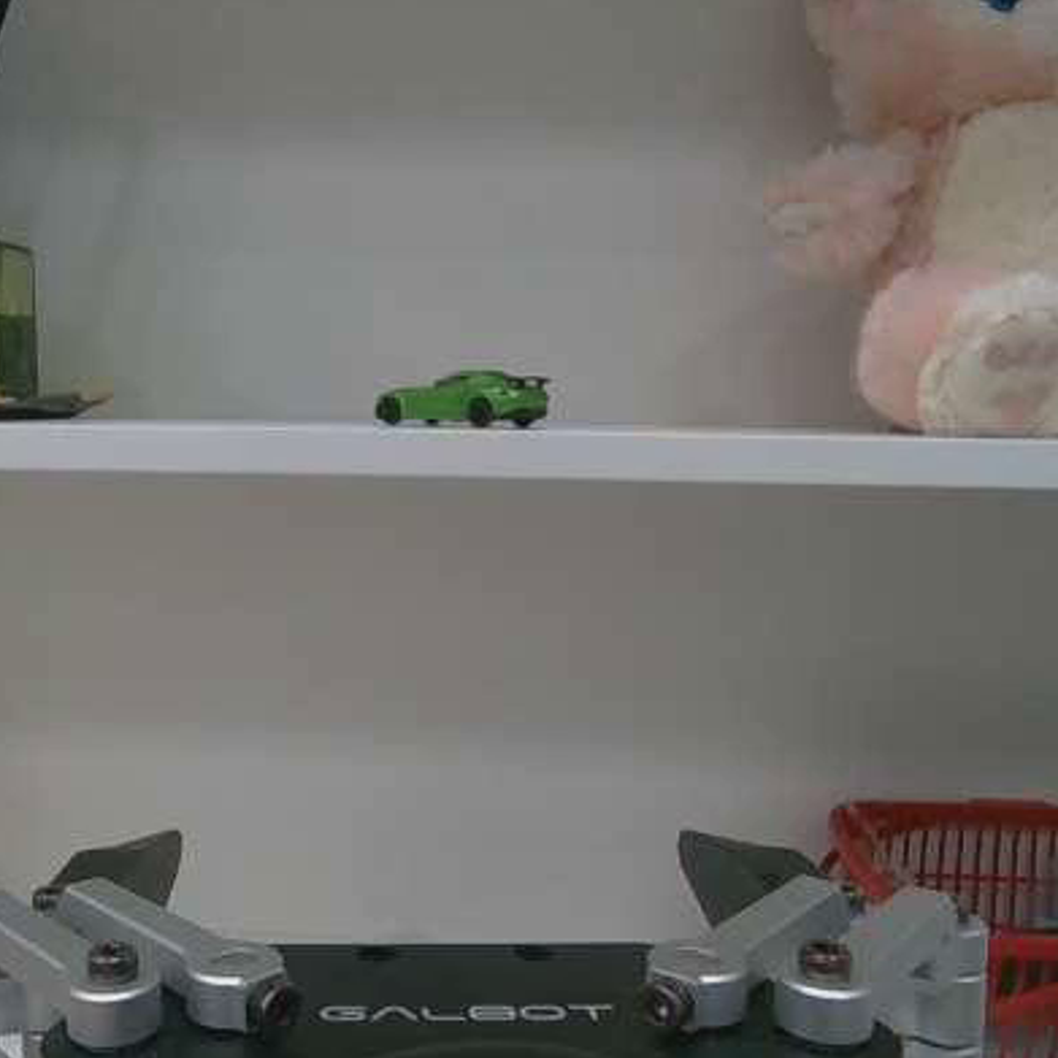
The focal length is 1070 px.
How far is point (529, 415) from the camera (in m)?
0.465
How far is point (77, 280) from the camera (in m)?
0.650
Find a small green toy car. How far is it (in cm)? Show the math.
Location: (461, 401)
Edges: (380, 397), (548, 401)
Span in pixels = √((548 − 380)² + (401 − 397)²) = 168 px
Actual span ≈ 7.7 cm
Distance from the camera = focal length × actual span ÷ span in pixels = 1070 × 7.7 ÷ 168 = 49.0 cm
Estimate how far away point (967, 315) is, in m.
0.408
